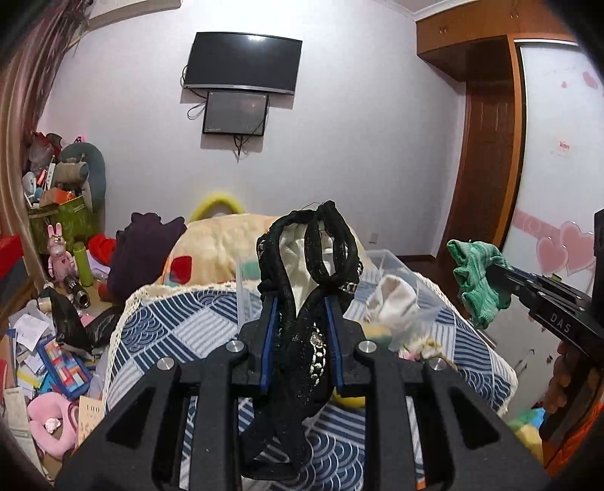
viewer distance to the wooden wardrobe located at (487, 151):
1512 mm
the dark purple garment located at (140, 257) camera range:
594 mm
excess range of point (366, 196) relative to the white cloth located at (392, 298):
1510 mm
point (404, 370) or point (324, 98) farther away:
point (324, 98)
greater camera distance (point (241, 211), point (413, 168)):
point (413, 168)
